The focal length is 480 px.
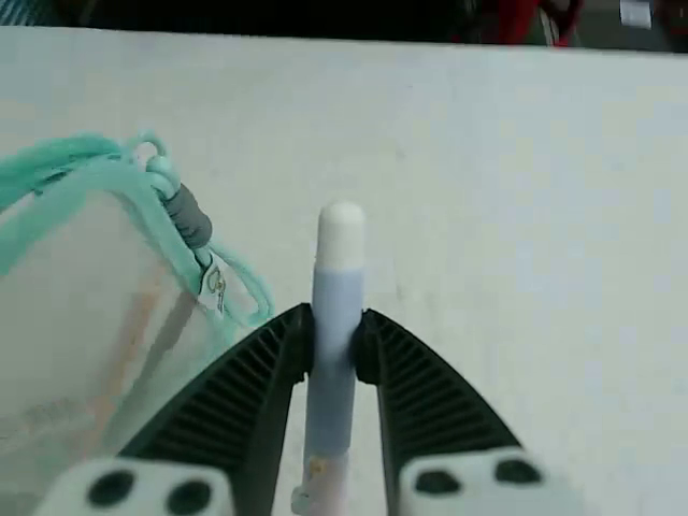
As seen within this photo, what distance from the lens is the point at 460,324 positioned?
1.103ft

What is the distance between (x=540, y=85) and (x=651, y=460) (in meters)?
0.305

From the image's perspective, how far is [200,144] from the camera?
0.385m

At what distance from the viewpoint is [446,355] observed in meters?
0.326

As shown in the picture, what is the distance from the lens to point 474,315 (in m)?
0.339

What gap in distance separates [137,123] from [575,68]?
0.380 meters

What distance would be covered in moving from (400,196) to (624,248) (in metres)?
0.173

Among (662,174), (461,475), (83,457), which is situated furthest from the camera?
(662,174)

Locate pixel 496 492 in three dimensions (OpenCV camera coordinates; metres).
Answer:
(0.021, 0.034, 0.071)

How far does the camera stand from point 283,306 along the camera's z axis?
13.20 inches

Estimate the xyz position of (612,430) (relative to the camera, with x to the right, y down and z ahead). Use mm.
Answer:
(167, 111, 314)

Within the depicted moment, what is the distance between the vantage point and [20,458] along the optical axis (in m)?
0.284

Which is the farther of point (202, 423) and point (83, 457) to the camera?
point (83, 457)

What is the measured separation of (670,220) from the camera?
1.246 feet

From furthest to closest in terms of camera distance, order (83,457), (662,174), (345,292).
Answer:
(662,174), (83,457), (345,292)

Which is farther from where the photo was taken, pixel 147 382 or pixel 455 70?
pixel 455 70

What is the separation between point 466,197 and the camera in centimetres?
38.0

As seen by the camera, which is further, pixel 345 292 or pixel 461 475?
pixel 345 292

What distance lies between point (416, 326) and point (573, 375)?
0.110 m

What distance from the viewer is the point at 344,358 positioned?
13.9 cm

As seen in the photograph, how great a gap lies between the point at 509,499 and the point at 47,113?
0.444m

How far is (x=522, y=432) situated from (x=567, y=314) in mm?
90

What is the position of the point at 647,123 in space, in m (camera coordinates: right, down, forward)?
(0.252, -0.116, 0.416)
